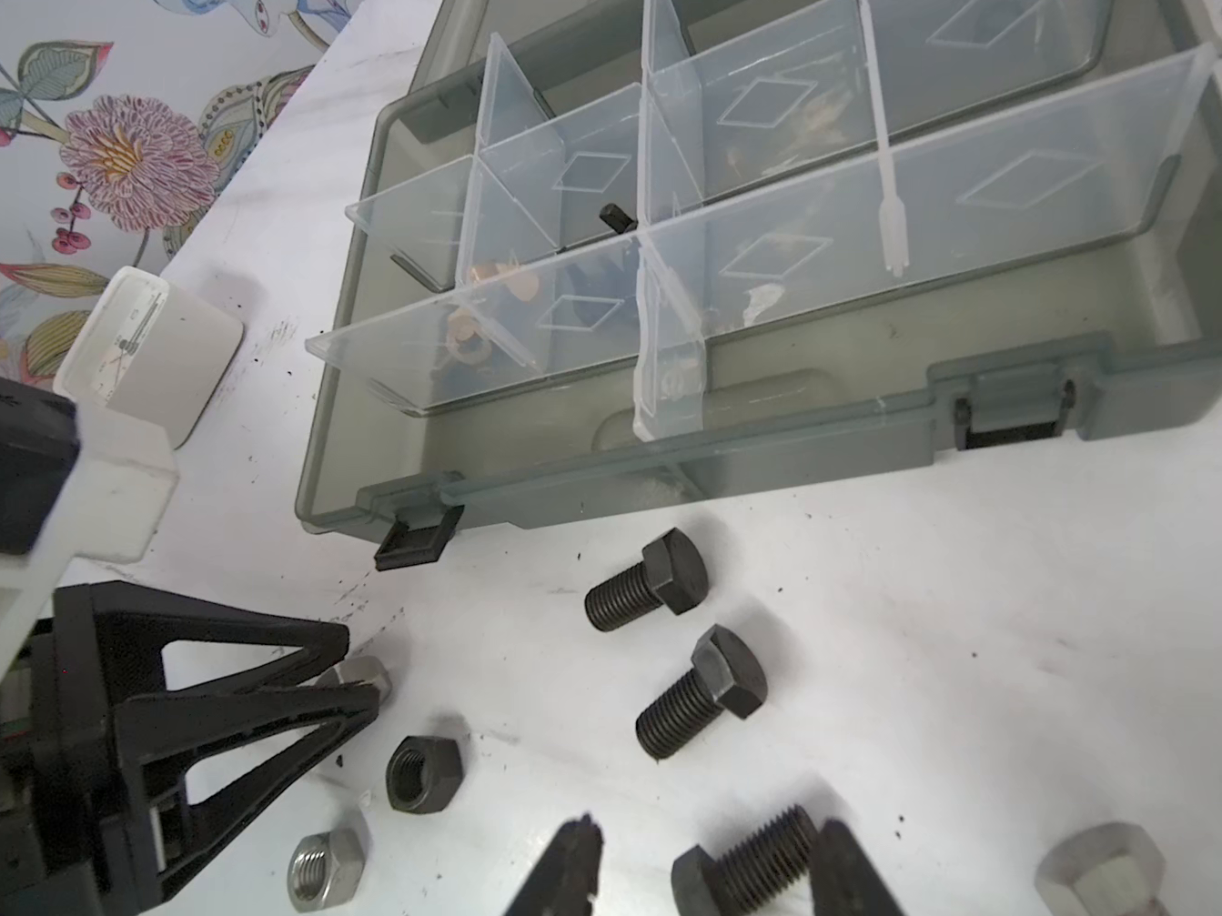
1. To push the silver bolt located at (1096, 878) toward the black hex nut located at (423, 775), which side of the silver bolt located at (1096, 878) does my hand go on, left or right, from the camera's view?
right
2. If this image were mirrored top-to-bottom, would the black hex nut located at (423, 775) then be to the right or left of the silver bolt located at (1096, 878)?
left
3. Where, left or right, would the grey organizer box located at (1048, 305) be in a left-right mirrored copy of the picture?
left
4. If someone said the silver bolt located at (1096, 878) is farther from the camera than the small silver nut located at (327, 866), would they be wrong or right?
wrong
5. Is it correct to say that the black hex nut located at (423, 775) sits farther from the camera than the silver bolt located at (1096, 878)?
yes
